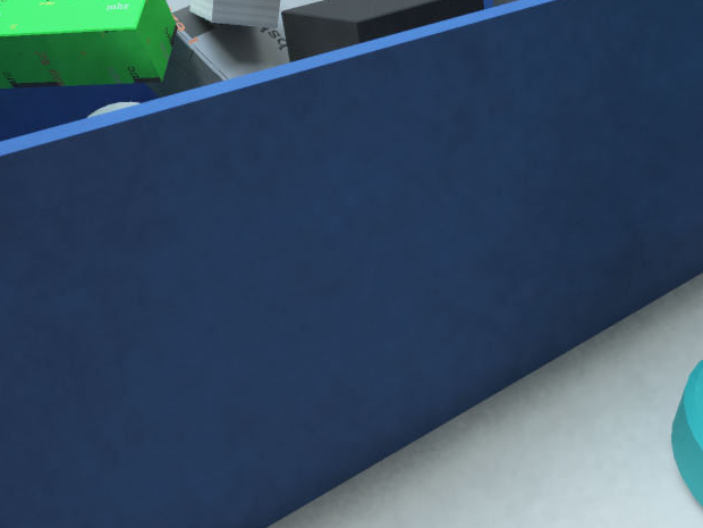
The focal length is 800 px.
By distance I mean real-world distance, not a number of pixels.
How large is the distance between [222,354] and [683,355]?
29.7 cm

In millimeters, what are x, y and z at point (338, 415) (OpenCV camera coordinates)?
(-6, 69, 366)

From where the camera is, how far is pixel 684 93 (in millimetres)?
409

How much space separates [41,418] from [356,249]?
13.1cm

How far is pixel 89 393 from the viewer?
272 millimetres

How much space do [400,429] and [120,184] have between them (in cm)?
21.9

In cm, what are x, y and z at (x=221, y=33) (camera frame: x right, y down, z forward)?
(-8.0, -14.2, 48.7)

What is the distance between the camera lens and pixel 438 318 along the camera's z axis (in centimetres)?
37.6

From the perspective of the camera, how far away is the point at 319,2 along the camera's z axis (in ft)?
1.537

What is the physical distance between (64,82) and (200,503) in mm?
260

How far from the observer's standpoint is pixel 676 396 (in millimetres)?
445

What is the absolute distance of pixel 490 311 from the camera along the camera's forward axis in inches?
15.77

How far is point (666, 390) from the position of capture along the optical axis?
1.474 ft

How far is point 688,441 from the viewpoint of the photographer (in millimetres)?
388

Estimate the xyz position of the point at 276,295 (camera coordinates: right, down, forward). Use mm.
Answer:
(-29, 12, 303)

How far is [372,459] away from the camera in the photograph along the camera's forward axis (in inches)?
15.86
